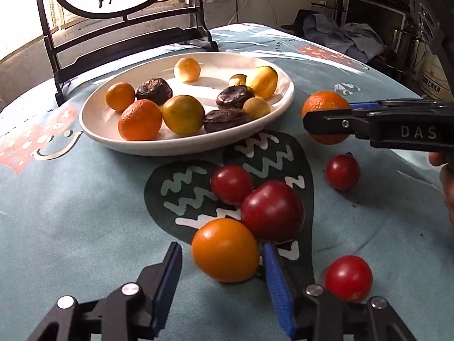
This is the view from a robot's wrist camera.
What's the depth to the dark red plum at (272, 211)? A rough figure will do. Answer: 5 in.
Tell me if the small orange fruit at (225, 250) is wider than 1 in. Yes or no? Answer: Yes.
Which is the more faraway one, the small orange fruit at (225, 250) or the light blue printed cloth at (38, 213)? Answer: The light blue printed cloth.
